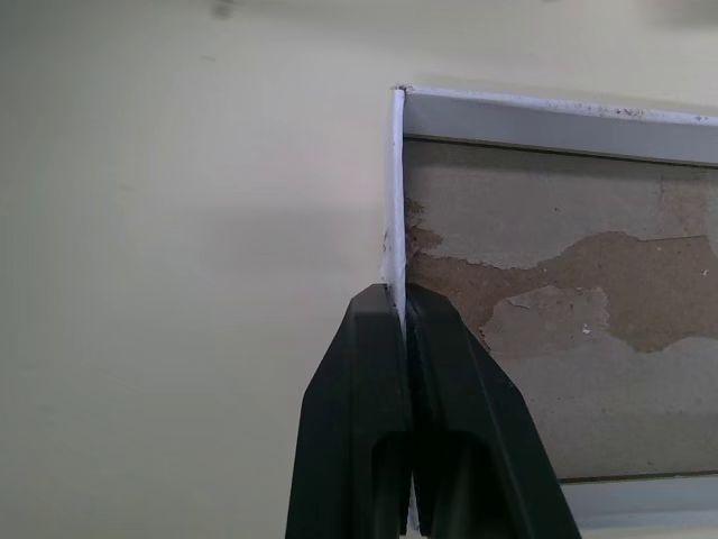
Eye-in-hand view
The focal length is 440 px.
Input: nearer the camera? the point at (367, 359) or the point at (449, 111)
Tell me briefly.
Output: The point at (367, 359) is in front.
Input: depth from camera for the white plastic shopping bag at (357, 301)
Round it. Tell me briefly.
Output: There isn't a white plastic shopping bag in this view.
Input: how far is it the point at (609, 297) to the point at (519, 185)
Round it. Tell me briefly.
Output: Best guess: 4 centimetres.
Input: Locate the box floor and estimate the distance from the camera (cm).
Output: (583, 326), 11 centimetres
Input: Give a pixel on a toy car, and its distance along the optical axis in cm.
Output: This image doesn't seem to have a toy car in it.
